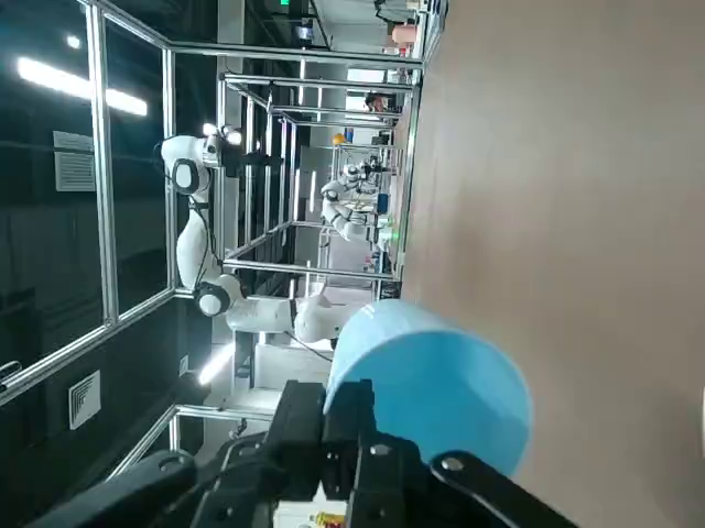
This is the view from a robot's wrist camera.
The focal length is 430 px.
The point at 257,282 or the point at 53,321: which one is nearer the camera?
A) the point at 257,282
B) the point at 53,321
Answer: B) the point at 53,321
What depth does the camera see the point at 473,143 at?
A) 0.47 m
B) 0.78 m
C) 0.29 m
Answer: B) 0.78 m
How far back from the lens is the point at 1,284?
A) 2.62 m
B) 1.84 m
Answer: A) 2.62 m
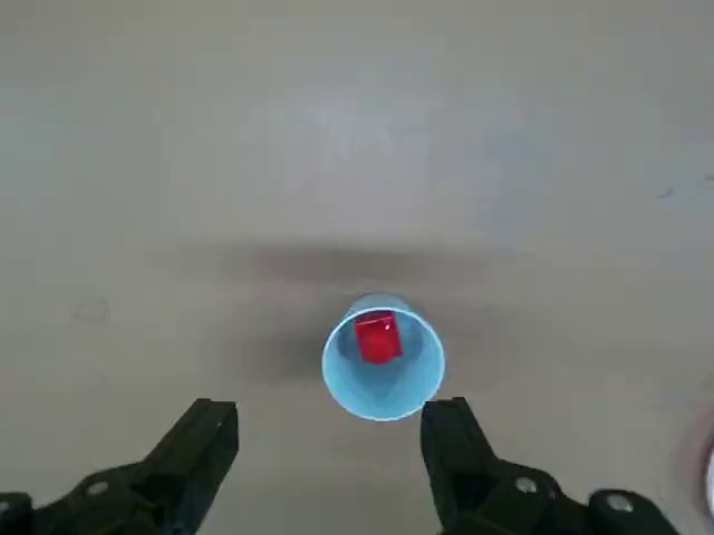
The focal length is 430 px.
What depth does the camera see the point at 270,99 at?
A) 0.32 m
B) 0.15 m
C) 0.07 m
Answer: A) 0.32 m
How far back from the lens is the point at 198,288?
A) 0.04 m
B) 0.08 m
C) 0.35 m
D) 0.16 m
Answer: C) 0.35 m
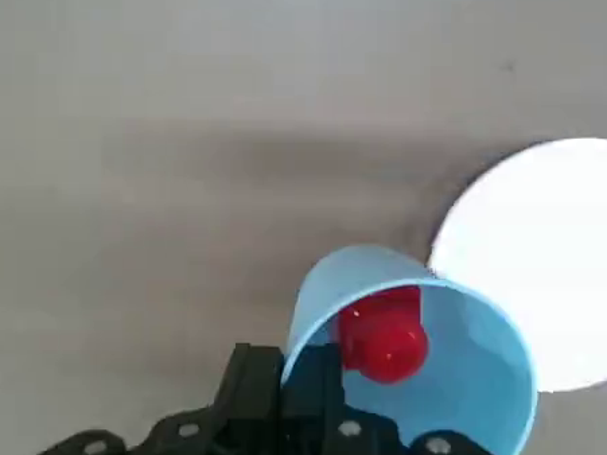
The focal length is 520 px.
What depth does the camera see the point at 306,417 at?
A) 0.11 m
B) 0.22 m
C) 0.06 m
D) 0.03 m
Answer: A) 0.11 m
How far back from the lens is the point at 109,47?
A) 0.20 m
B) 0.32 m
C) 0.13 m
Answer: B) 0.32 m
